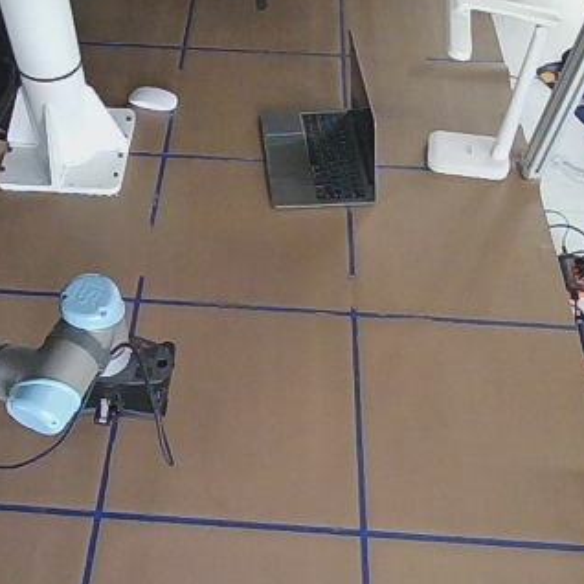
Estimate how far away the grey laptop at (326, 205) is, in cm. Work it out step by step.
Real size ≈ 20.5 cm
Edges: (276, 208), (375, 202)
Size in pixels = √((375 − 276)² + (208 − 202)²) = 99 px
Focal length ≈ 680 px
Distance = focal length × real size ÷ size in pixels = 680 × 20.5 ÷ 99 = 140.8 cm
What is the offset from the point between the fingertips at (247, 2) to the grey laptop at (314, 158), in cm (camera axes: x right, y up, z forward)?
15.0, -29.1, 9.7
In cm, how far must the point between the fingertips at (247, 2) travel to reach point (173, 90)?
29.4
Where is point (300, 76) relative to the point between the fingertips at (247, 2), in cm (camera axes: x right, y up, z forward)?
13.8, -4.4, 28.2
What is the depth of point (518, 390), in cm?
114.7
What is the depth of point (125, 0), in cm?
185.2
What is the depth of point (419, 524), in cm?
101.3
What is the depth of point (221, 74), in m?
1.656
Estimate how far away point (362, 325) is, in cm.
122.4
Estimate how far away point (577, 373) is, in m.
1.167
